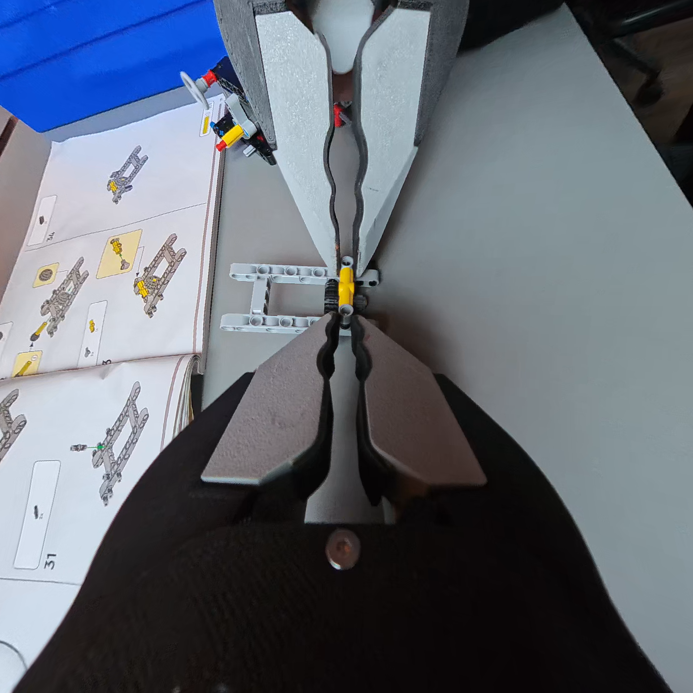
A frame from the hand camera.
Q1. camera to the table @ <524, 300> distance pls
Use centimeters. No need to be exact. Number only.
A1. 15

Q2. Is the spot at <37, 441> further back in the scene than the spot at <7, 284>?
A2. No.

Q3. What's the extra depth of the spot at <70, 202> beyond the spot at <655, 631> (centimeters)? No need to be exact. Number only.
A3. 16

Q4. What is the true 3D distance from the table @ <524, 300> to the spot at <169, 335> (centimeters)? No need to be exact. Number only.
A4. 22

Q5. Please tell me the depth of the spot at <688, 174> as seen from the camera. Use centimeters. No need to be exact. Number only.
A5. 25

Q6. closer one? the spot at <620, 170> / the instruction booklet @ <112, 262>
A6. spot at <620, 170>

